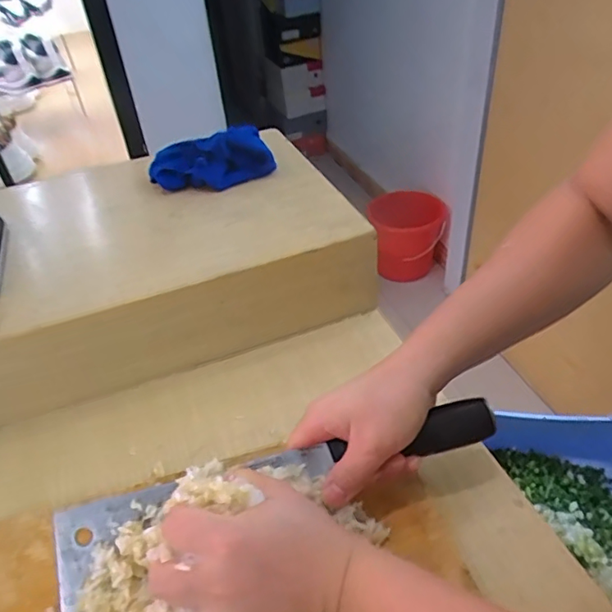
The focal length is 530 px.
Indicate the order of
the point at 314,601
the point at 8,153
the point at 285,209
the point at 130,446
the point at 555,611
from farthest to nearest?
the point at 8,153 → the point at 285,209 → the point at 130,446 → the point at 555,611 → the point at 314,601

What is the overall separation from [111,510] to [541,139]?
4.245ft

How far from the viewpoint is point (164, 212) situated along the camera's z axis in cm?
56.8

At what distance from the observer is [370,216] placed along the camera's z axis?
183.1 centimetres

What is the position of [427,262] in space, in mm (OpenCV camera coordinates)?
(442, -160, 1943)

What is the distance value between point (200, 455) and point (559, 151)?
121.1 cm

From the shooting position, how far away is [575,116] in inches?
49.06

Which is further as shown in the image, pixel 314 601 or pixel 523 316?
pixel 523 316

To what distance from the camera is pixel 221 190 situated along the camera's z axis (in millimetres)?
602

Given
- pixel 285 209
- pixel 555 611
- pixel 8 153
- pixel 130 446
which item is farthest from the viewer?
pixel 8 153

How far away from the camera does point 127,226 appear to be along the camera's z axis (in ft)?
1.80

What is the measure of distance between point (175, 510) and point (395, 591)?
0.13 metres

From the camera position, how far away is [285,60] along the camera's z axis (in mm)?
2338

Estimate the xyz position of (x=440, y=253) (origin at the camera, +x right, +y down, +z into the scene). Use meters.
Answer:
(0.488, -0.192, 1.935)

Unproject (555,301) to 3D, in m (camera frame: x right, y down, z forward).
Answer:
(0.185, -0.003, 0.394)

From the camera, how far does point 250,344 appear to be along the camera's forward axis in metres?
0.54

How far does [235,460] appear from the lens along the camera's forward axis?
1.383ft

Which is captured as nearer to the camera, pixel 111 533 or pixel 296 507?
pixel 296 507

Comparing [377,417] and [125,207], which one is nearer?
[377,417]

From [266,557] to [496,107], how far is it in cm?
128.9

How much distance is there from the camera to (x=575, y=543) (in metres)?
0.44

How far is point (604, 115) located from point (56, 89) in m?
1.47

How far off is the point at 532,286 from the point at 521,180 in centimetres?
108.4
